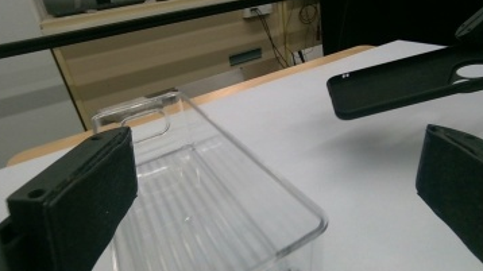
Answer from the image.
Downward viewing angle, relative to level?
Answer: 29°
